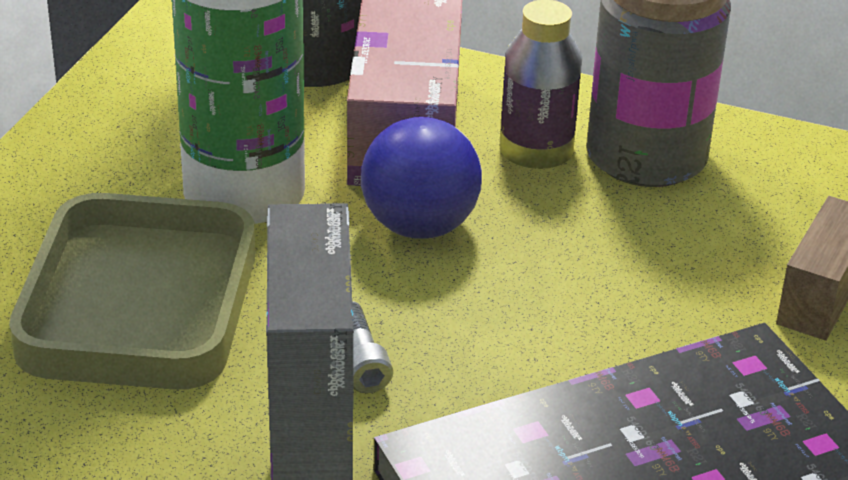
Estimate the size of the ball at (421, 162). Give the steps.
Real span ≈ 7.2 cm
Edge pixels: (421, 117), (421, 238)
Span in pixels = 238 - 117 = 121 px
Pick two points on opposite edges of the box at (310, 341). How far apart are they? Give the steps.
Real span ≈ 3.7 cm
Edge pixels: (266, 341), (353, 341)
Span in pixels = 353 - 266 = 87 px
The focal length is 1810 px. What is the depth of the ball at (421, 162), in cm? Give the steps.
Distance from the camera = focal length · real span / span in pixels = 1810 · 7.2 / 121 = 107.7 cm
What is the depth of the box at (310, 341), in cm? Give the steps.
Distance from the camera = focal length · real span / span in pixels = 1810 · 3.7 / 87 = 77.0 cm
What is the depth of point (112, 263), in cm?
106.6
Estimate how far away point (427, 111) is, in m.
1.104
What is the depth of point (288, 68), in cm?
105.5
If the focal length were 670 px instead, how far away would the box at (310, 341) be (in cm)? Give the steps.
Distance from the camera = focal length · real span / span in pixels = 670 · 3.7 / 87 = 28.5 cm
